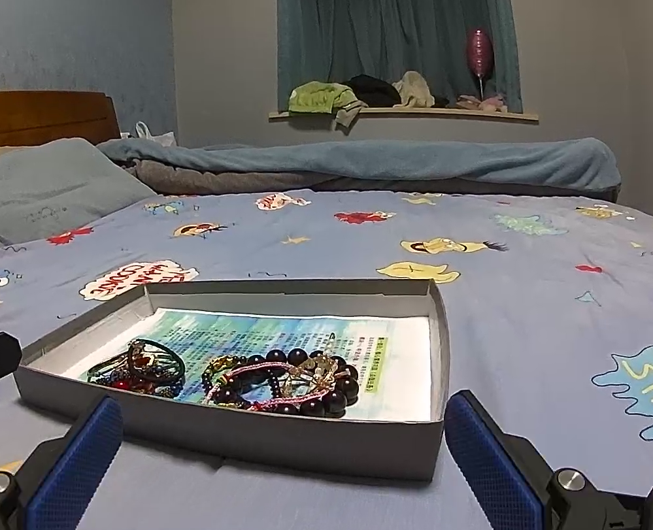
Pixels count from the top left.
[request] From the camera's point of view, which is nearer: the spot at pixel column 399, row 348 or the spot at pixel column 430, row 193?
[reply] The spot at pixel column 399, row 348
[request] What distance is there between the spot at pixel column 391, row 115 and the spot at pixel column 311, row 12?
[reply] 102.2 centimetres
[request] Check whether the distance from the camera to the spot at pixel column 311, row 12 exceeds 400 centimetres. True or false?
[reply] False
[request] The spot at pixel column 436, row 306 or the spot at pixel column 425, row 29: which one is farther away from the camera?
[reply] The spot at pixel column 425, row 29
